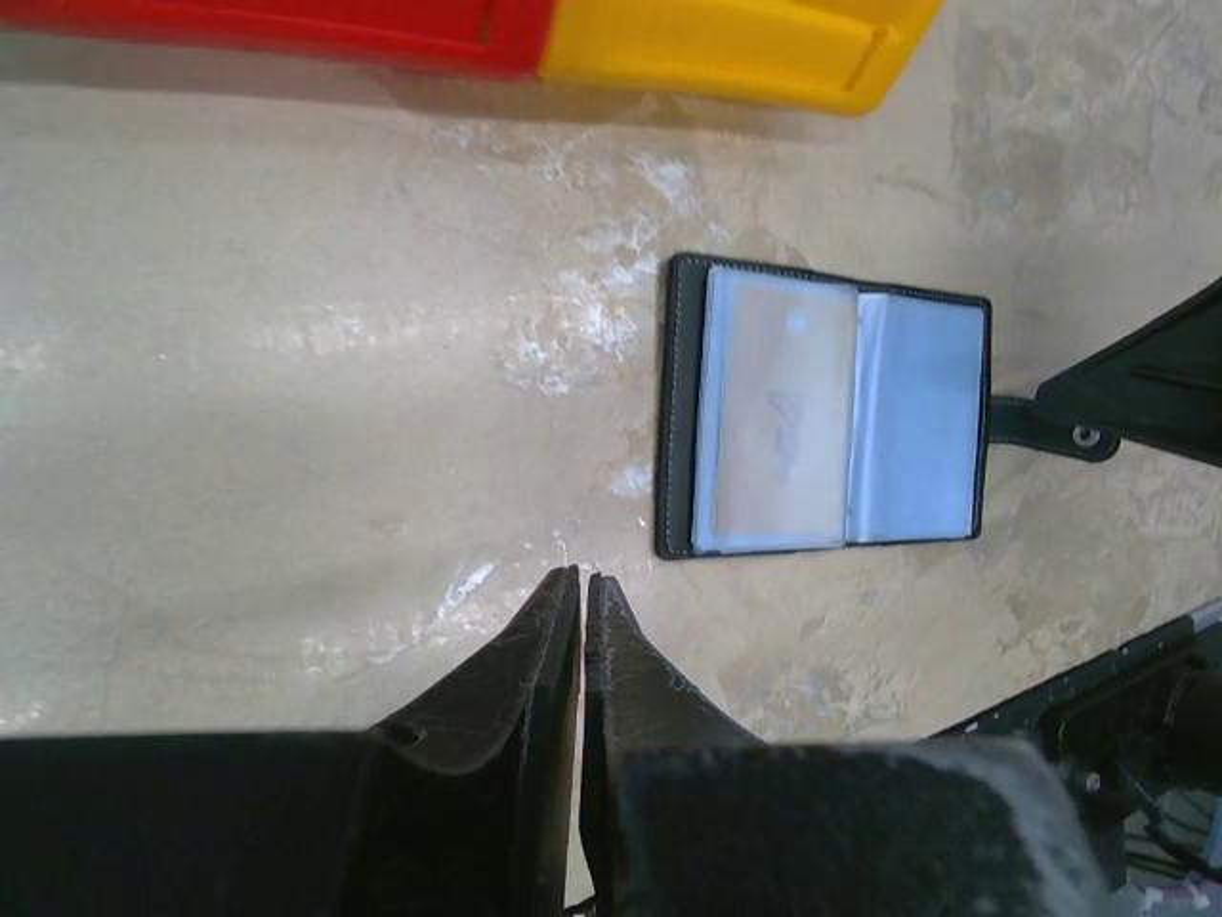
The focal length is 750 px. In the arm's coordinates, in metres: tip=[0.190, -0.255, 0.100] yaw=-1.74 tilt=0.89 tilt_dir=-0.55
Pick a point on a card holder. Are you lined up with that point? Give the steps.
Card holder: at (821, 419)
Spot straight below the gripper: (470, 534)
Offset right in the image: about 0.128 m
Offset up in the image: about 0.038 m
Image right, in the arm's axes = (cos(yaw), sin(yaw)) = (cos(-1.74), sin(-1.74)) = (-0.168, -0.986)
Image up, in the arm's axes = (-sin(yaw), cos(yaw)) = (0.986, -0.168)
Move = offset right * image right + offset up * image up = 0.128 * (-0.168, -0.986) + 0.038 * (0.986, -0.168) = (0.016, -0.133) m
Target = tip + move = (0.190, -0.255) + (0.016, -0.133) = (0.206, -0.388) m
Length of the move = sqrt(0.016^2 + (-0.133)^2) = 0.134 m
Lined up (within 0.02 m)? 0.134 >= 0.02, so no
